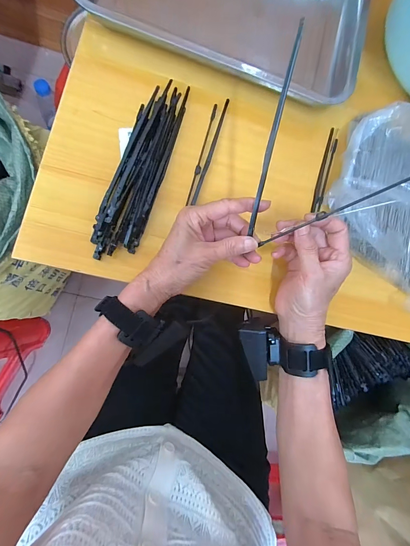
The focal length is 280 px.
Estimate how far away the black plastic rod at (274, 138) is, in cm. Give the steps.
Endpoints: (302, 18), (249, 235)
Physical size ≈ 19.5 cm
Size in pixels = √((302 − 249)² + (235 − 18)²) = 223 px
Distance = focal length × physical size ÷ size in pixels = 280 × 19.5 ÷ 223 = 24.5 cm
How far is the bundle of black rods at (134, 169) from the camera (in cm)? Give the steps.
Endpoints: (171, 79), (107, 255)
Physical size ≈ 21.5 cm
Size in pixels = √((171 − 107)² + (255 − 79)²) = 187 px
Distance = focal length × physical size ÷ size in pixels = 280 × 21.5 ÷ 187 = 32.2 cm
